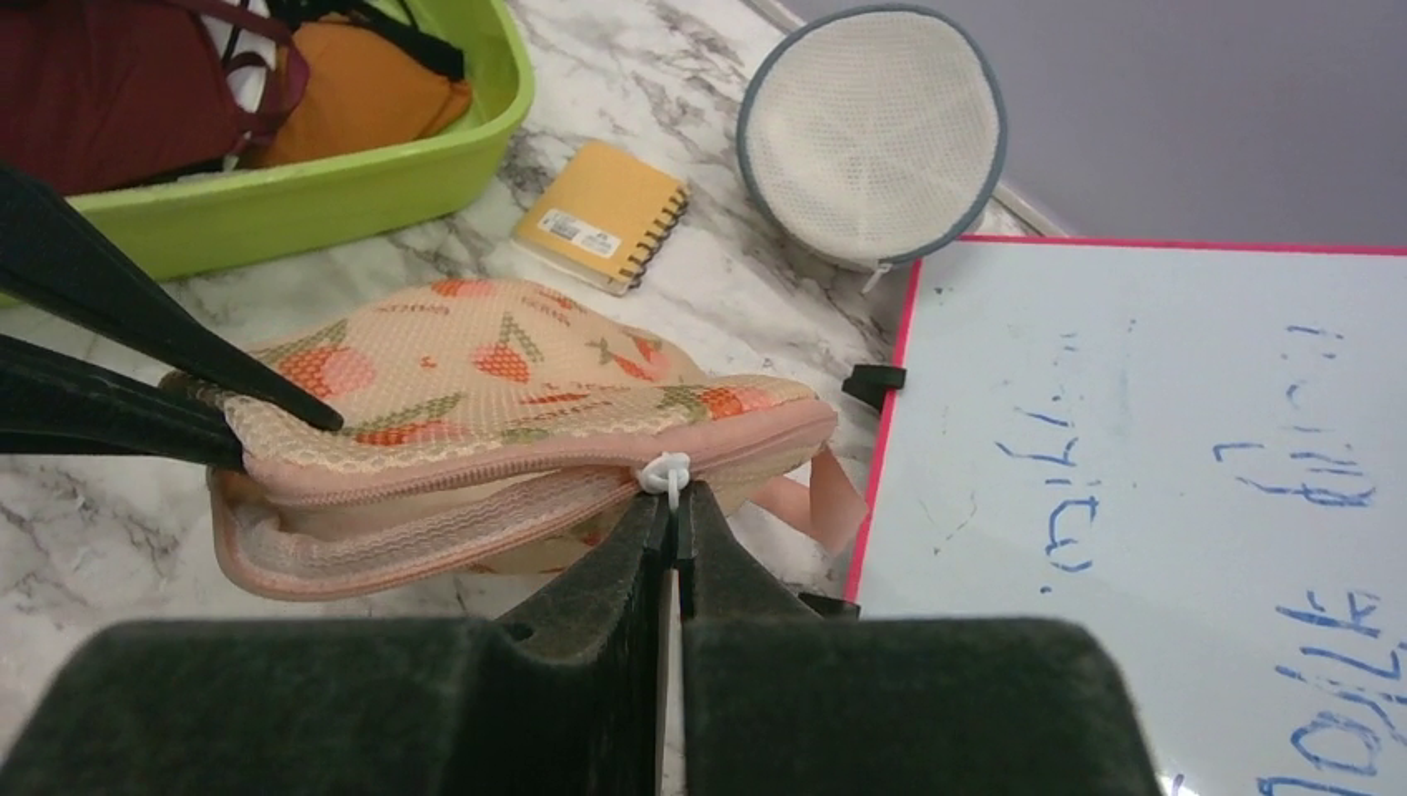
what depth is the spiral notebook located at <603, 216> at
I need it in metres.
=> 0.46 m.
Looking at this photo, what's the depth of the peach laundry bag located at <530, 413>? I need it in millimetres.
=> 134 mm.
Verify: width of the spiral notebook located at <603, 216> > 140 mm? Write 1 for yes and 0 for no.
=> 0
